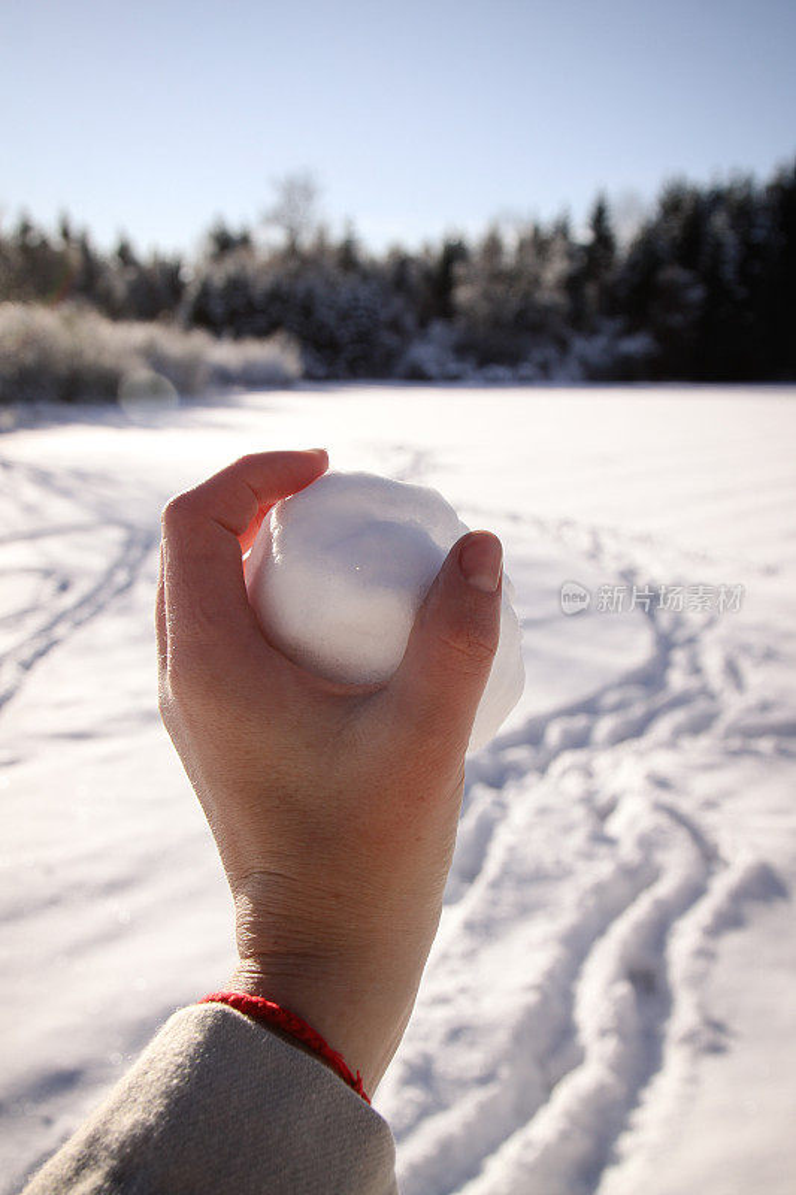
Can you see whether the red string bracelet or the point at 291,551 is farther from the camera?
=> The point at 291,551
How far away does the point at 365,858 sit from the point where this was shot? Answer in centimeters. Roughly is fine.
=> 28 cm
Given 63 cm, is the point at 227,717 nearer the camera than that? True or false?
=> True
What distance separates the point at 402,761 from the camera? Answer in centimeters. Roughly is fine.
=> 27 cm
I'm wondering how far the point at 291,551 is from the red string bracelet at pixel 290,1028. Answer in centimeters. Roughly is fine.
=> 15 cm
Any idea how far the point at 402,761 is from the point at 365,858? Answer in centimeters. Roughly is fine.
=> 4 cm
